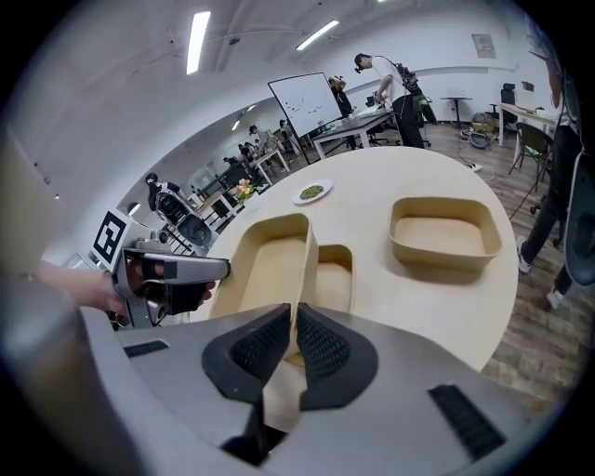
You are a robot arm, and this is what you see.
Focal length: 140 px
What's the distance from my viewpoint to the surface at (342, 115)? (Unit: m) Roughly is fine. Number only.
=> 2.09
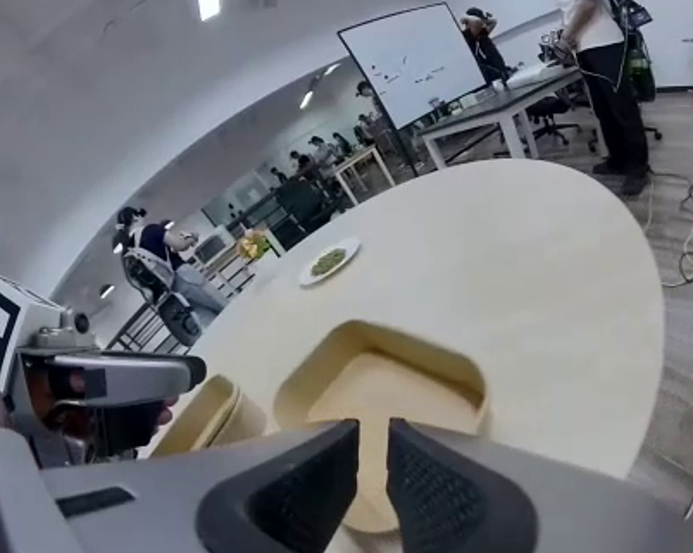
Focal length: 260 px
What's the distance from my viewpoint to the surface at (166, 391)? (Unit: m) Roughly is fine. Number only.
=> 0.16
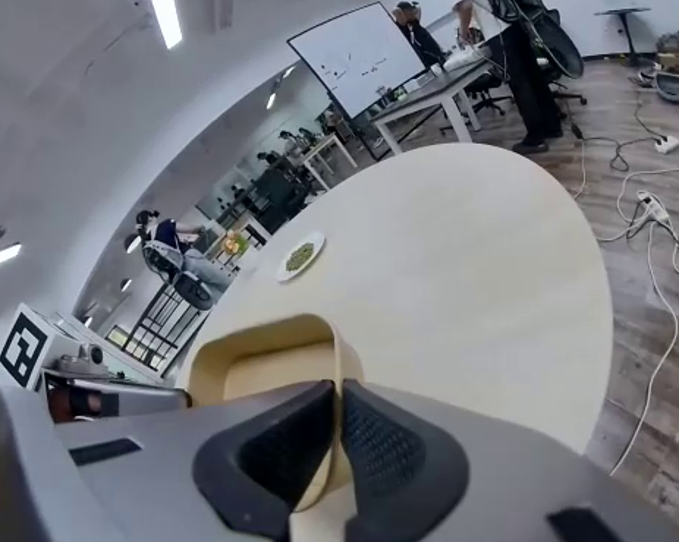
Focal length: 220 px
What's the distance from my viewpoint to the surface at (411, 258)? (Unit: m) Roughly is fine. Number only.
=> 0.28
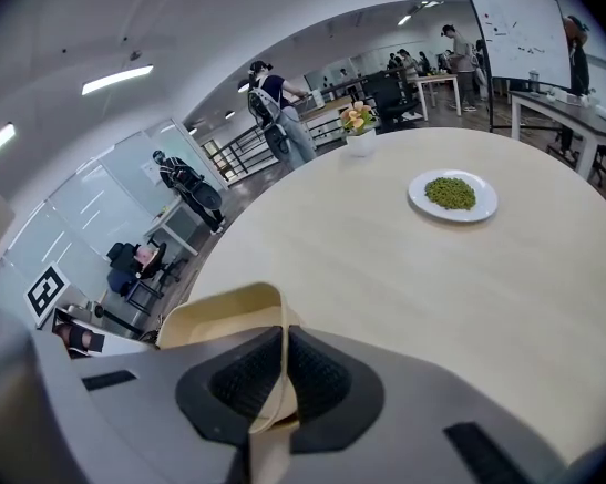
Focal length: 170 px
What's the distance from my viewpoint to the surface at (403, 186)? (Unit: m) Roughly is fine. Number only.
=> 0.31
